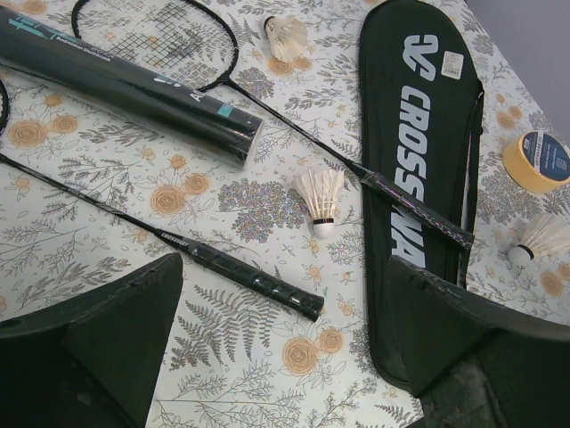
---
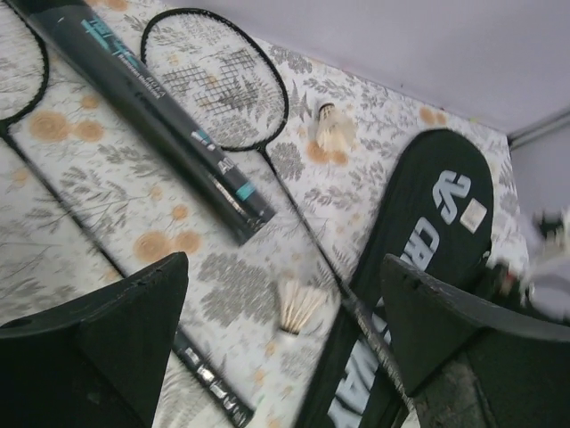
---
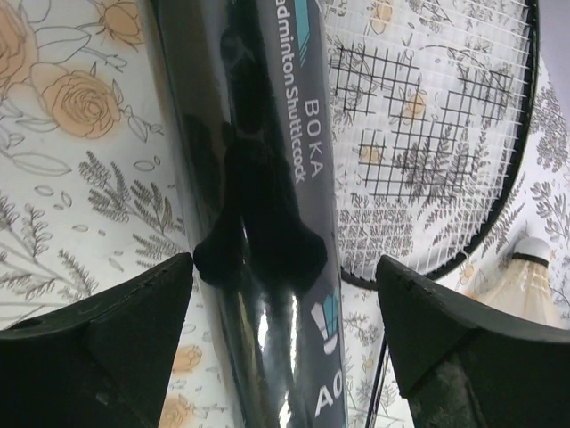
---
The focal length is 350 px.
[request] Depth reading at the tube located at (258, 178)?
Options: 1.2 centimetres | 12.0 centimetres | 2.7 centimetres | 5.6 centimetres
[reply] 12.0 centimetres
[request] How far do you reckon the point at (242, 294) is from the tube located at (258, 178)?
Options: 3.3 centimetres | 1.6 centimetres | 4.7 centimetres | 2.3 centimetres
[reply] 4.7 centimetres
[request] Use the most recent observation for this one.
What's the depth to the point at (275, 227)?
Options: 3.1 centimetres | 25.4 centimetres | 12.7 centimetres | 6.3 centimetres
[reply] 12.7 centimetres
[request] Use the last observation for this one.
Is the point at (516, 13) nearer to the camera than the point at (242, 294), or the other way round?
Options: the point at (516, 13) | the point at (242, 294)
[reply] the point at (242, 294)
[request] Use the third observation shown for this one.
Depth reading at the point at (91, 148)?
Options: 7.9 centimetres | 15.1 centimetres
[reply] 15.1 centimetres
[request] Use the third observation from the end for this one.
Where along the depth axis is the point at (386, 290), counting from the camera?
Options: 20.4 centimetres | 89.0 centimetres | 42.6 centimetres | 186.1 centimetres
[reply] 42.6 centimetres
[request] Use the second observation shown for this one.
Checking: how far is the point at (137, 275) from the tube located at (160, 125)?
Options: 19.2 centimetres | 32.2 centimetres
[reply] 32.2 centimetres
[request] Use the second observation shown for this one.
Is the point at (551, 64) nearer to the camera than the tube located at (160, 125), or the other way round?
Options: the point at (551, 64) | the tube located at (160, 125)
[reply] the tube located at (160, 125)
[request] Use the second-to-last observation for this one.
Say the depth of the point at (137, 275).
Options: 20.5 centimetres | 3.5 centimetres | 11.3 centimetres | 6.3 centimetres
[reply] 11.3 centimetres
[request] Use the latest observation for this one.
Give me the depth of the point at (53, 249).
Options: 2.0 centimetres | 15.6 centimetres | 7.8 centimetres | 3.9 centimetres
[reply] 15.6 centimetres
